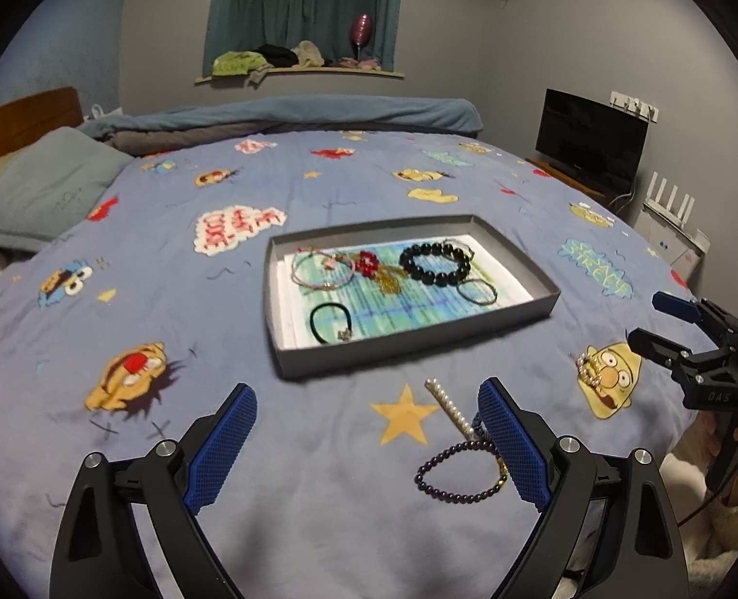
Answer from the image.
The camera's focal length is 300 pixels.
[request] Can you tell how far the spot at x=325, y=64 is from the camera?
[reply] It's 193.0 cm away.
[request] How far away from the viewer does the spot at x=290, y=182 sit?
[reply] Looks like 57.9 cm.
[request] What's the distance from my viewpoint to the spot at x=397, y=317?
[reply] About 29.2 cm from the camera.
[request] Distance, the spot at x=319, y=511 to the spot at x=290, y=182?
[reply] The distance is about 58.6 cm.
[request] I'd like the distance from the camera to the spot at x=319, y=511.
[reply] Close to 15.8 cm.
